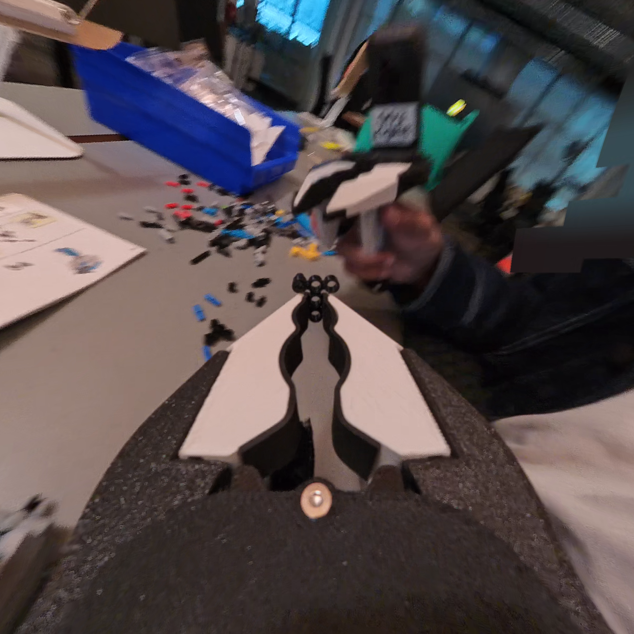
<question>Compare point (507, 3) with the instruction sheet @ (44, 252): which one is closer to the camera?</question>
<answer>the instruction sheet @ (44, 252)</answer>
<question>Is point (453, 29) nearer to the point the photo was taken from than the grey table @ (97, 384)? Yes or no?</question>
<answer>no</answer>
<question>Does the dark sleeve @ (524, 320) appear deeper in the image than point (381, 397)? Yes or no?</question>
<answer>yes</answer>
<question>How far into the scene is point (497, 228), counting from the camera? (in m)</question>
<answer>3.435 meters</answer>
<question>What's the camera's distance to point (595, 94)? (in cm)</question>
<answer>417.7 centimeters</answer>
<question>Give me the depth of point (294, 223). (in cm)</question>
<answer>46.1 centimeters</answer>
